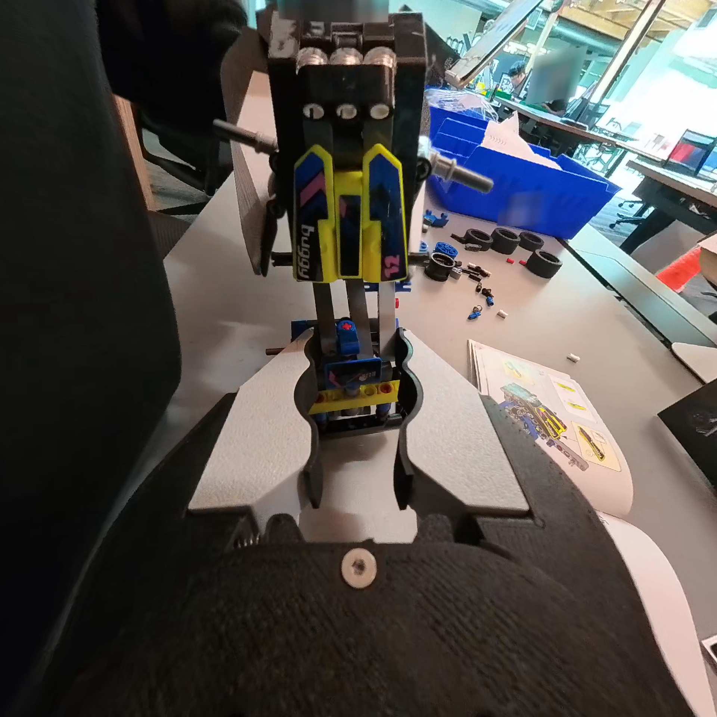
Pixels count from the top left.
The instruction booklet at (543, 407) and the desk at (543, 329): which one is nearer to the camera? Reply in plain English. The instruction booklet is the nearer one.
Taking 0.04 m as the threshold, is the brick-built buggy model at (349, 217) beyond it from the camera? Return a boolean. True
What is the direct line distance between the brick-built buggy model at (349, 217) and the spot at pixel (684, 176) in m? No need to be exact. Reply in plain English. Roughly 2.74 m.
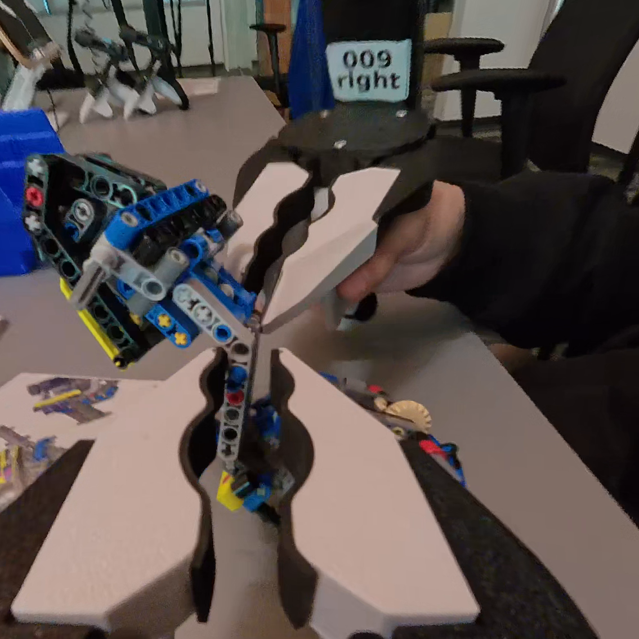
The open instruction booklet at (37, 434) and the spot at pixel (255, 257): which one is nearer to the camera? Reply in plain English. The spot at pixel (255, 257) is the nearer one.
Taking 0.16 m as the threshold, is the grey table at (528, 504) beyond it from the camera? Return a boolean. True
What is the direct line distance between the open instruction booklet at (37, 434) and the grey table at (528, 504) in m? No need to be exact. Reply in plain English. Roughly 0.25 m.
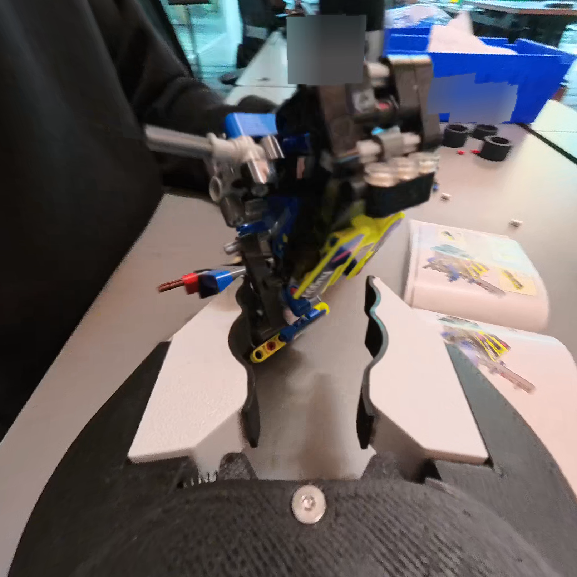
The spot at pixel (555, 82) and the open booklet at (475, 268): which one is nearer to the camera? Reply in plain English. The open booklet at (475, 268) is the nearer one.
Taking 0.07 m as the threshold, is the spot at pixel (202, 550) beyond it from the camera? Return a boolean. False
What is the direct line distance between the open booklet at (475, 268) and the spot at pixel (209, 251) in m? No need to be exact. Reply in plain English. Roughly 0.24 m.
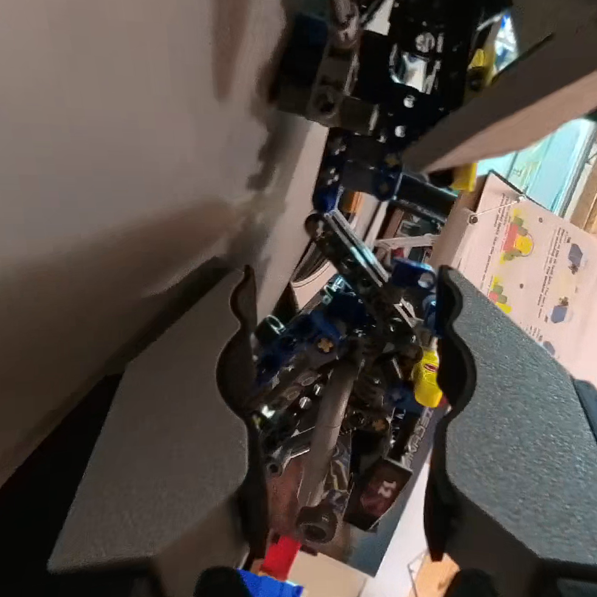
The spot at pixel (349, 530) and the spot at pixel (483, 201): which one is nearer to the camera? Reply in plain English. The spot at pixel (349, 530) is the nearer one.
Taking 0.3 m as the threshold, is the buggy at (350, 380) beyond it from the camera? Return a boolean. False
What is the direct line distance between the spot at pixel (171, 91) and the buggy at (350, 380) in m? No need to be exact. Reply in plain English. Roughly 0.09 m.
